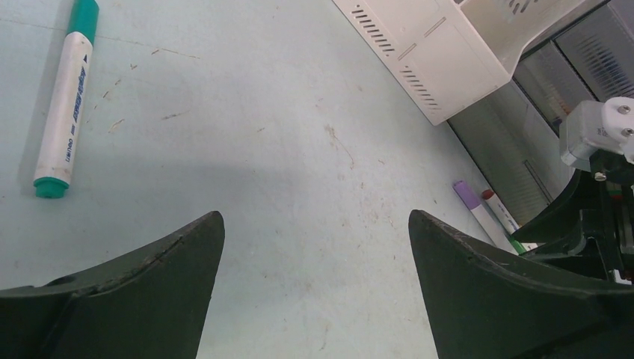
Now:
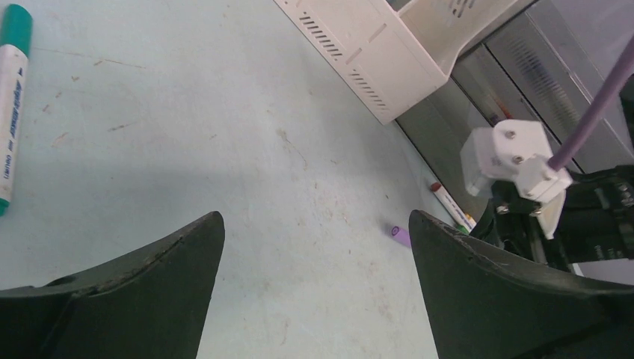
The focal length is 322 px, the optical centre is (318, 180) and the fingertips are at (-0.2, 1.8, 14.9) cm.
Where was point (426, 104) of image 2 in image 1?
[482, 105]
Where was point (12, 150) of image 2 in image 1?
[74, 134]
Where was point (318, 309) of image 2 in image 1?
[359, 315]
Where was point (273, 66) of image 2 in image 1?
[323, 60]
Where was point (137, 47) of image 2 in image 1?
[192, 37]
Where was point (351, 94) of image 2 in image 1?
[401, 92]
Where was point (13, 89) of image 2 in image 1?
[78, 75]
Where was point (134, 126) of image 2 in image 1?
[185, 115]
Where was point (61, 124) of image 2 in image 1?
[119, 110]
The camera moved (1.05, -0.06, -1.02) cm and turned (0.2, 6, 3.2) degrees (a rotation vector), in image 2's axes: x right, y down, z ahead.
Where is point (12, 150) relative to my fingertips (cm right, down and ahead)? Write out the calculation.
In image 1: (74, 134)
Lens distortion: small
Corrected for the turn = (74, 134) rotated by (-0.2, -6, -3.2) degrees = (14, 147)
Disparity in y = 147 - 150 = -3 px, too small to triangulate
Estimated depth ≈ 15.5 cm
Right of the camera ≈ -14.9 cm
Down from the camera ≈ -1.5 cm
From the fingertips = (right, down, depth) - fingertips = (-14.9, -1.5, 15.5) - (-0.2, 1.8, 14.9) = (-14.7, -3.3, 0.6) cm
If I closed now, would that point be between the fingertips? no
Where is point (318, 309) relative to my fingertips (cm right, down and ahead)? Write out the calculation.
In image 1: (359, 315)
Lens distortion: small
Corrected for the turn = (359, 315) rotated by (-0.2, -6, -3.2) degrees = (333, 314)
Disparity in x = 333 - 318 = 15 px
Pixels from centre = 333 - 318 = 15 px
Depth = (focal length × move right - pixels from centre × move ahead) / disparity = (322 × 1.05 - 15 × (-1.02)) / 15 = (338.1 - (-15.3)) / 15 = 353.4 / 15 = 23.6 cm
Right of the camera = (x - centre x) × depth / focal length = (318 - 318) × 23.6 / 322 = 0.0 cm
Down from the camera = (y - centre y) × depth / focal length = (309 - 180) × 23.6 / 322 = 9.5 cm
From the fingertips = (right, down, depth) - fingertips = (0.0, 9.5, 23.6) - (-0.2, 1.8, 14.9) = (0.2, 7.7, 8.7) cm
If I closed now, would that point be between the fingertips? no
